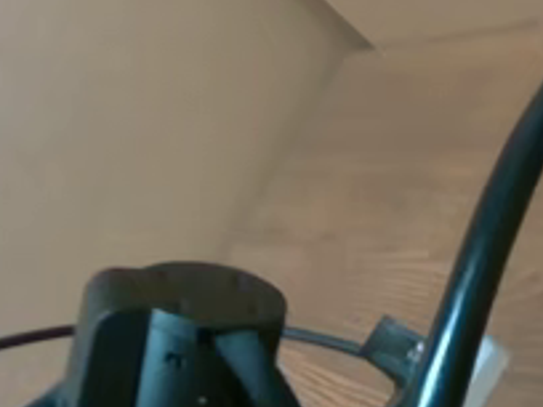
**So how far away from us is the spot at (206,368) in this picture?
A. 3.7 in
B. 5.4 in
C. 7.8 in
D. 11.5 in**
D

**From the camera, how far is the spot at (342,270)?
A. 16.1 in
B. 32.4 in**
B

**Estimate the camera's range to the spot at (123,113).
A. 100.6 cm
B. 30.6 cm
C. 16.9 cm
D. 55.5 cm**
A

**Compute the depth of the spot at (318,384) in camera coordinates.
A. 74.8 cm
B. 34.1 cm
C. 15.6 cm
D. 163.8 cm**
A

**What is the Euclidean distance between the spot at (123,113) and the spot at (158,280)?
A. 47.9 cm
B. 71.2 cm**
B

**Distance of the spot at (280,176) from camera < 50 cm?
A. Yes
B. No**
B

